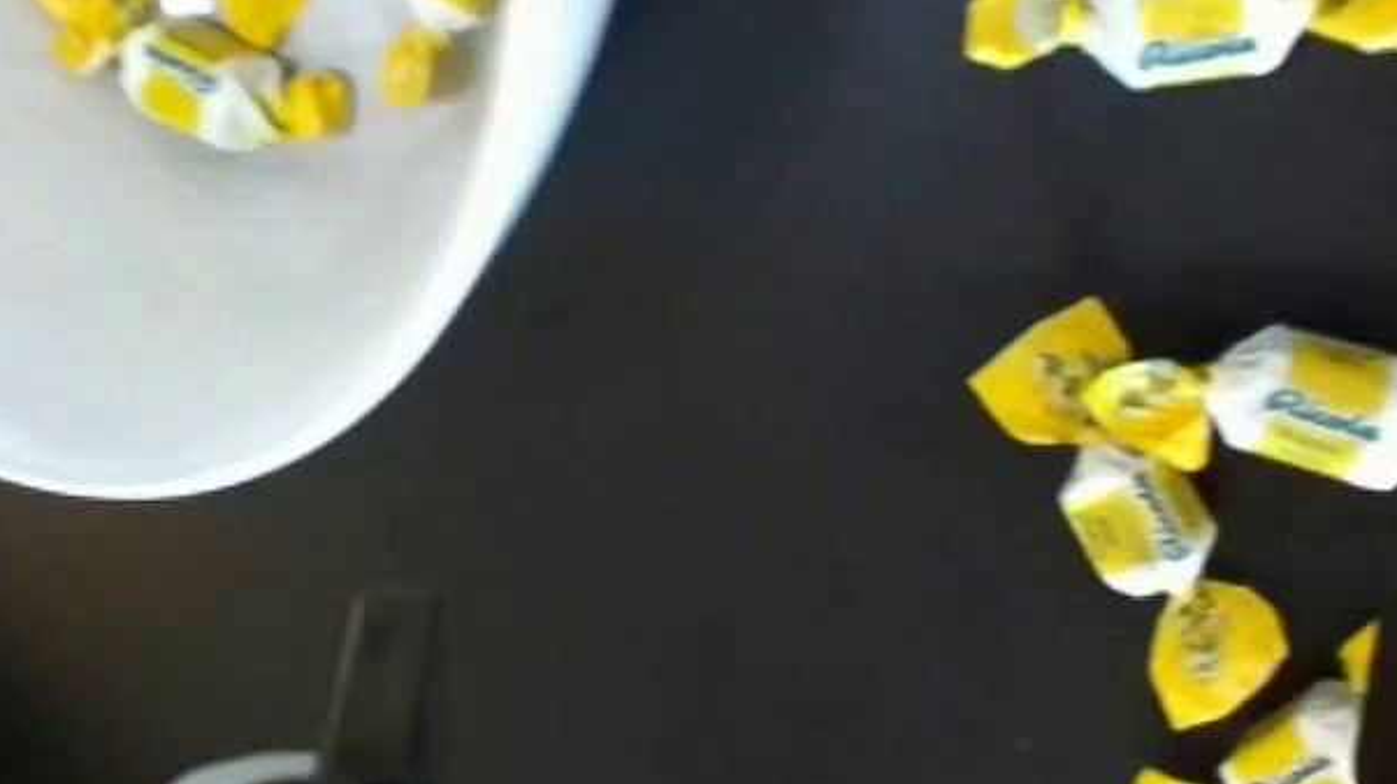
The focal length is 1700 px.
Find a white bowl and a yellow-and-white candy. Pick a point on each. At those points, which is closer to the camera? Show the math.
White bowl: pixel (117, 307), depth ≈ 25.5 cm
Yellow-and-white candy: pixel (1323, 407), depth ≈ 22.3 cm
Comparison: 22.3 < 25.5
Answer: yellow-and-white candy
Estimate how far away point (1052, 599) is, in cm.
26.6
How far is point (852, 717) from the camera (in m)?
0.291
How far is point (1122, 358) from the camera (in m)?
0.243
